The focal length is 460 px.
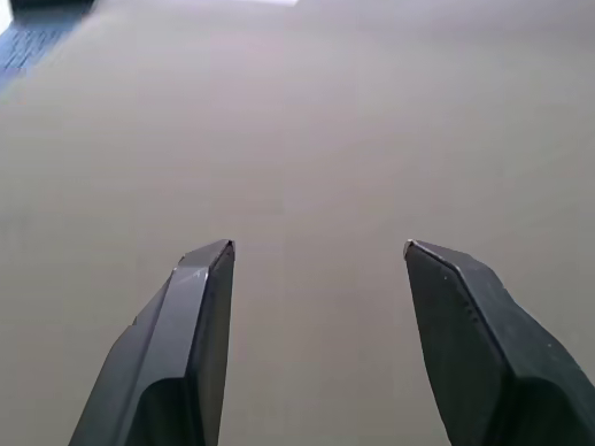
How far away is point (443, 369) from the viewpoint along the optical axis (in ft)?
0.252

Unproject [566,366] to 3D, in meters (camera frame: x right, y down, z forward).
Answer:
(0.037, 0.020, 0.062)

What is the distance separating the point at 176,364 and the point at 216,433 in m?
0.015

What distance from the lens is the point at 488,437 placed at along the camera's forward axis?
6.5 centimetres

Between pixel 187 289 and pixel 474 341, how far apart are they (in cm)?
4.5

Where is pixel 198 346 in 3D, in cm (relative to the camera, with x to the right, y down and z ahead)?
(-1.4, 1.7, 6.2)

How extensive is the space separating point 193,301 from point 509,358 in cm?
4.6

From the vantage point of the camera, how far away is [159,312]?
2.66 inches

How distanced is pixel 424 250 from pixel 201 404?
5.4 centimetres

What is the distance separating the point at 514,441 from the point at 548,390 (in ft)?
0.034

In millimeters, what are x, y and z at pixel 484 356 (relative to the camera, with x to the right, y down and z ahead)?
(27, 19, 65)

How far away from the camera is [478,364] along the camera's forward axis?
6.7cm

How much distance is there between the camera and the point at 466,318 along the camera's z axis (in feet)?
0.231

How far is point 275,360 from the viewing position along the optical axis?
0.315 ft

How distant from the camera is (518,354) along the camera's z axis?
62mm

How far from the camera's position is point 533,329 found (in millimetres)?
66

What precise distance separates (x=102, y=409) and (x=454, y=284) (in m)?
0.056

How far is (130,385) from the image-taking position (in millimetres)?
57
